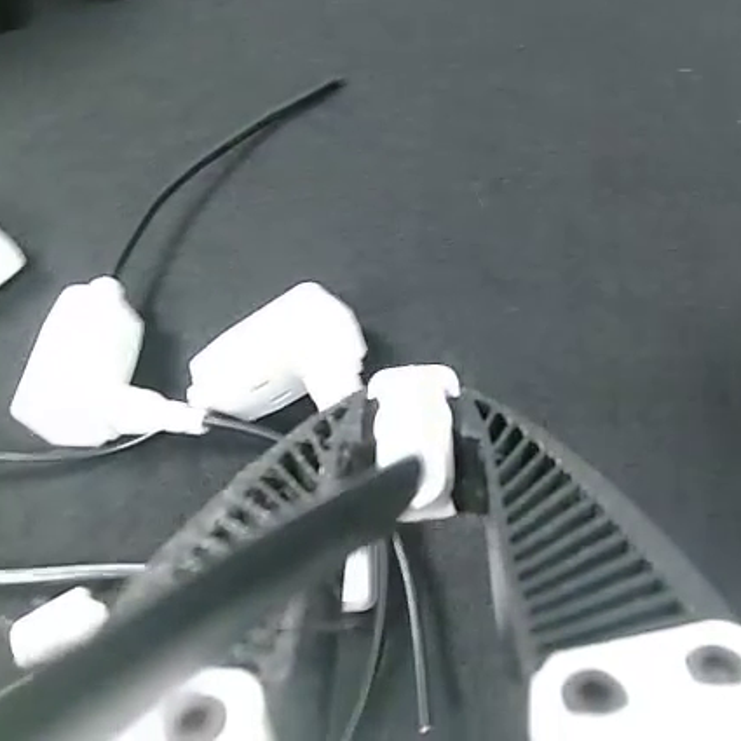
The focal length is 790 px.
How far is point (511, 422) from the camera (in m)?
0.119
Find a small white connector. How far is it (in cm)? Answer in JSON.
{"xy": [302, 344], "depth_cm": 24.1}
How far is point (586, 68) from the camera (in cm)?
30.9
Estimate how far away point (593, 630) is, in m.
0.083
